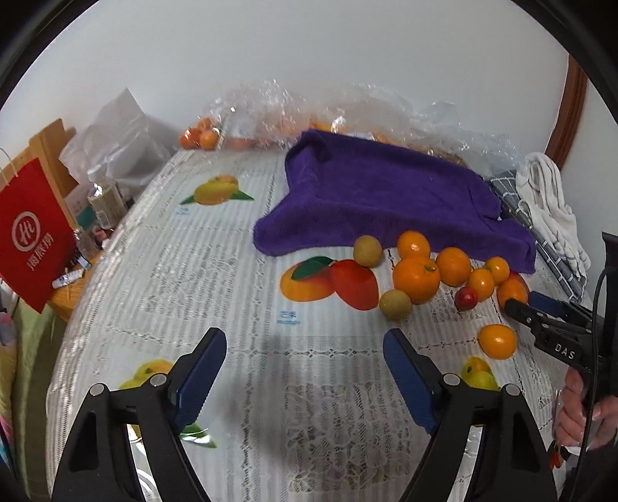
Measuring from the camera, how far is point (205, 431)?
111 millimetres

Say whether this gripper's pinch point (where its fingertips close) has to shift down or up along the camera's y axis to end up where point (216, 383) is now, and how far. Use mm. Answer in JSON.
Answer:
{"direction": "down", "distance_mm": 40}

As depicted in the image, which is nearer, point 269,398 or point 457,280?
point 269,398

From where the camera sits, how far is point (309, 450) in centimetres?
11.0

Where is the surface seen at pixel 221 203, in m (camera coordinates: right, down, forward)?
(-0.095, -0.073, 0.248)

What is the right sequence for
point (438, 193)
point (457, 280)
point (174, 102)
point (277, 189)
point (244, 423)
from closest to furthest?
point (244, 423)
point (457, 280)
point (277, 189)
point (438, 193)
point (174, 102)

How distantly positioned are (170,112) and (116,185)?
0.230m

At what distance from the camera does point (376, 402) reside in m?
0.134

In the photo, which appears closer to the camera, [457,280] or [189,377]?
[189,377]

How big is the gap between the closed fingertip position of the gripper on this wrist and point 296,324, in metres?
0.039

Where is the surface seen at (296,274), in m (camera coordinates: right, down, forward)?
(-0.007, 0.005, 0.197)

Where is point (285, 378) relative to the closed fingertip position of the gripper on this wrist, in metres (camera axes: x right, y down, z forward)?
(-0.013, 0.037, 0.011)

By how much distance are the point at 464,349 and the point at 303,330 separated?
141mm

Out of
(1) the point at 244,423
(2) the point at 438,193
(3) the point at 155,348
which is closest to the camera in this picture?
(1) the point at 244,423

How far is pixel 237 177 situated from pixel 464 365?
32.4cm

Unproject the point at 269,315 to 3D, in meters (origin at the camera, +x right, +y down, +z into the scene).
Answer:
(-0.027, 0.034, 0.171)

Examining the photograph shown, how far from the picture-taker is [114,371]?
0.394 ft

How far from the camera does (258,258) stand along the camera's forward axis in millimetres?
204

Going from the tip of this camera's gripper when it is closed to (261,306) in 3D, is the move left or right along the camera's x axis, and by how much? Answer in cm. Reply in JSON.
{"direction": "left", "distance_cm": 3.3}

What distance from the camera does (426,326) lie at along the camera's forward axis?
17.7cm

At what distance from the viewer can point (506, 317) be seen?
0.187 meters

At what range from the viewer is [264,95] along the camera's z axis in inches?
12.22

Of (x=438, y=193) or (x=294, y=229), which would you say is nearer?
(x=294, y=229)

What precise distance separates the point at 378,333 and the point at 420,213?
0.181m

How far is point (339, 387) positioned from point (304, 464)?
0.186ft

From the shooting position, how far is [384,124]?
14.13 inches

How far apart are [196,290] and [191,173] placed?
7.84 inches
